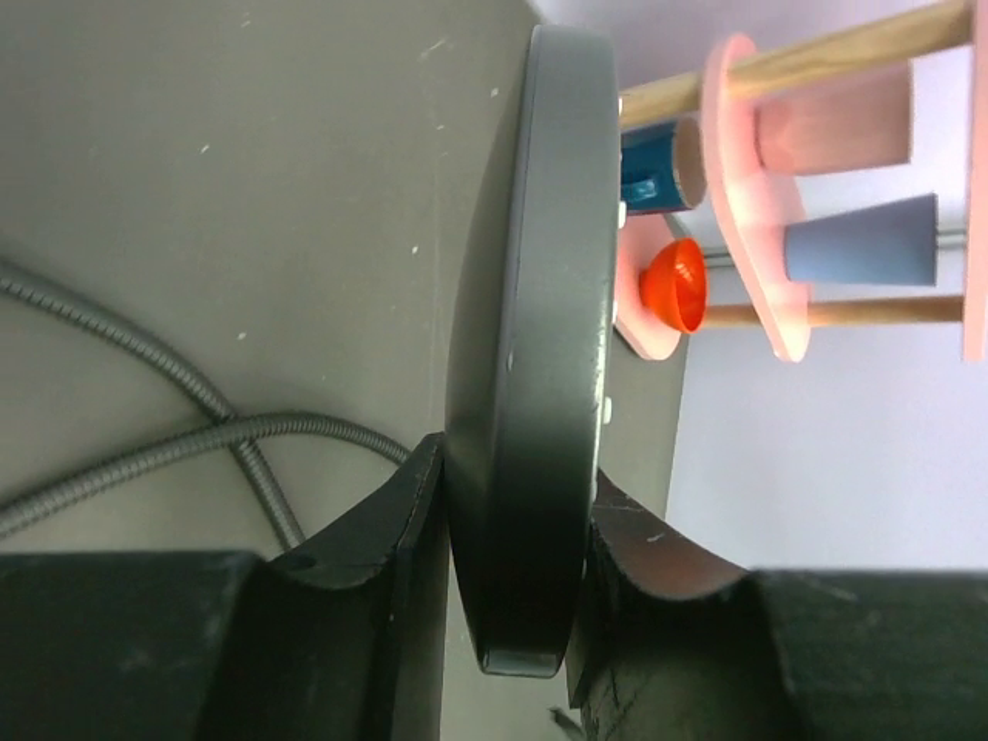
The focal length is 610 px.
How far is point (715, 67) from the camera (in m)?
0.459
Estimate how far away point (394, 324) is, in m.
0.451
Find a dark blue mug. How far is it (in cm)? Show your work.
Position in the image: (664, 181)
Edge pixels: (656, 127), (665, 212)
Apparent size = √((665 - 656)² + (212 - 127)²) = 85 px
Actual size ≈ 7.4 cm
Depth = focal length × actual size / apparent size = 610 × 7.4 / 85 = 53.1 cm
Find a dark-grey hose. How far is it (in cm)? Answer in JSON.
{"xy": [36, 505], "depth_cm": 27.0}
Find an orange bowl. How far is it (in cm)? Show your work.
Position in the image: (673, 281)
Edge pixels: (673, 243), (673, 328)
Apparent size = 328 - 243 = 85 px
Actual size ≈ 9.7 cm
Depth = focal length × actual size / apparent size = 610 × 9.7 / 85 = 69.6 cm
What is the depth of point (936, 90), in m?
0.623
